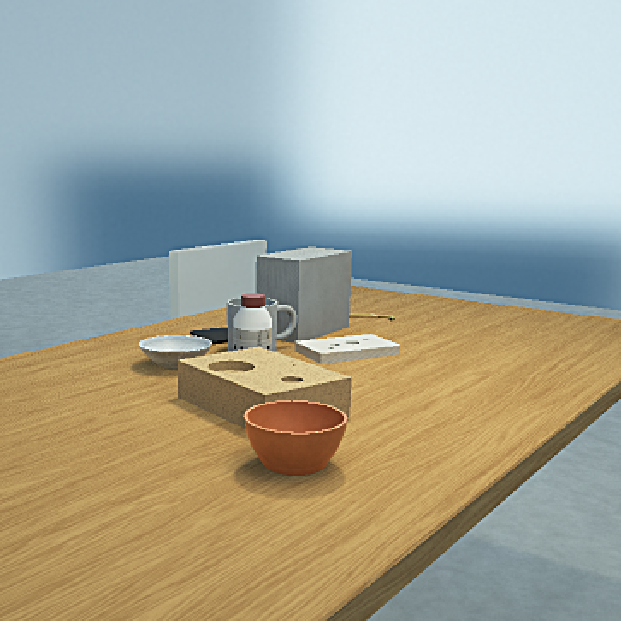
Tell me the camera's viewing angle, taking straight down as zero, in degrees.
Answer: 79
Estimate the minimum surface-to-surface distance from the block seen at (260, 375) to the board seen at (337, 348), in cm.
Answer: 12.3
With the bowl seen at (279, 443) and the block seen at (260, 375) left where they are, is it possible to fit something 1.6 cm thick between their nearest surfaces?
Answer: Yes
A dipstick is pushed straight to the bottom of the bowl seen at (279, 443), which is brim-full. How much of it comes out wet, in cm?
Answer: 4.3
